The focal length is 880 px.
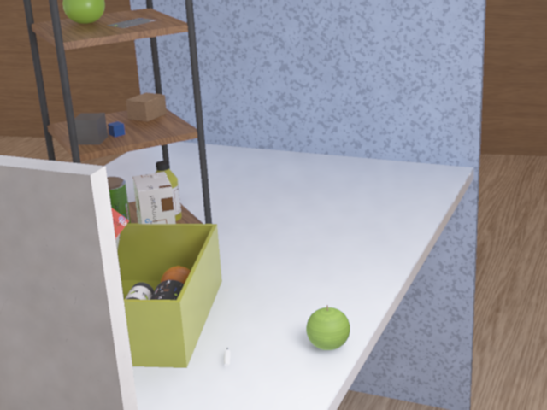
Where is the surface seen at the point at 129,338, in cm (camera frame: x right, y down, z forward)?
(-22.9, 21.3, 140.6)

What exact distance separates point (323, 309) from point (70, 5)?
807 mm

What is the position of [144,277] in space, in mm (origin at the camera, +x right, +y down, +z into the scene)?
(-249, 139, 1699)

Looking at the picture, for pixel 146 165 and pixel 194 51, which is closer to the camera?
pixel 194 51

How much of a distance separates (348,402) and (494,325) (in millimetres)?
642

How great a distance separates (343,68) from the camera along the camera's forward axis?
2221 millimetres

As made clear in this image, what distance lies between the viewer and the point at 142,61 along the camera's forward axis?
2.45 meters

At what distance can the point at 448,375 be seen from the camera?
2.44 metres

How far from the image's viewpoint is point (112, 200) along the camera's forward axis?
184.9 centimetres

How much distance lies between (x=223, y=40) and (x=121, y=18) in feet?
1.75

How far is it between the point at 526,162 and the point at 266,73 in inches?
90.94

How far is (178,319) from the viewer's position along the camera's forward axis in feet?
4.53

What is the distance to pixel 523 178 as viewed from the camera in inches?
159.96

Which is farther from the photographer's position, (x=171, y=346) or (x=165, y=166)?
(x=165, y=166)

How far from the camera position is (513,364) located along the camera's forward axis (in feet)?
8.75

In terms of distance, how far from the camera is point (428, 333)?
2410mm

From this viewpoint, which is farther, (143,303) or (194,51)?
(194,51)
